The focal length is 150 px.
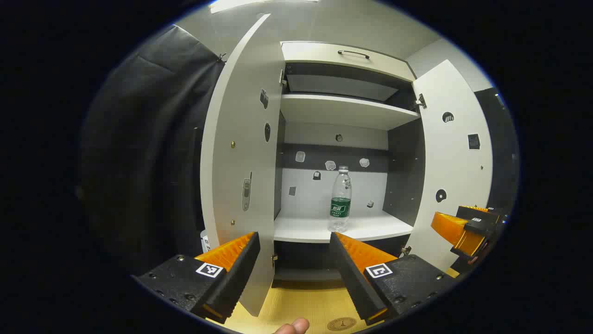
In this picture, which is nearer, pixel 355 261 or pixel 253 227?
pixel 355 261

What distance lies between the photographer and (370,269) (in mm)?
62

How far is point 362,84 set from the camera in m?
0.47

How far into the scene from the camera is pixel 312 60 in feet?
1.19

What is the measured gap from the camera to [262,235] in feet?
0.81

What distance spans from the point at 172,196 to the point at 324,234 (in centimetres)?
64.2

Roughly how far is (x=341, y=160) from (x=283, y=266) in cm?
53.9

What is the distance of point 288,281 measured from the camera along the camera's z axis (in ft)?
1.14

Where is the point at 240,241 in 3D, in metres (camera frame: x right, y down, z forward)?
(-0.054, 0.081, 0.122)

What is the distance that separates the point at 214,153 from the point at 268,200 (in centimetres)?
20.7

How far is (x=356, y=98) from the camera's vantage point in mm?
604

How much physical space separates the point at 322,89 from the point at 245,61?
55.0 cm

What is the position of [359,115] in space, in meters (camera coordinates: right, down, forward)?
(0.233, -0.219, 0.472)

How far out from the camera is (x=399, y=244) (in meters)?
0.38

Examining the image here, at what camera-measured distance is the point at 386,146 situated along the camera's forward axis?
60.7cm

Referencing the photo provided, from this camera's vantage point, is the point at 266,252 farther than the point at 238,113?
Yes

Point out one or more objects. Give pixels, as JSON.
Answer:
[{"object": "clear plastic bottle", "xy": [340, 199]}, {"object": "round coaster", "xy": [342, 324]}]

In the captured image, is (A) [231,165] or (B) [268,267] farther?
(B) [268,267]
